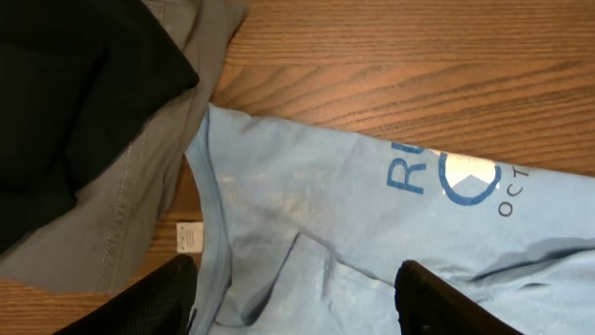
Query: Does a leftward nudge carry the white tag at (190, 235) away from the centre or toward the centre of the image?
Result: away from the centre
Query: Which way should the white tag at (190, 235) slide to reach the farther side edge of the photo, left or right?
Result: right
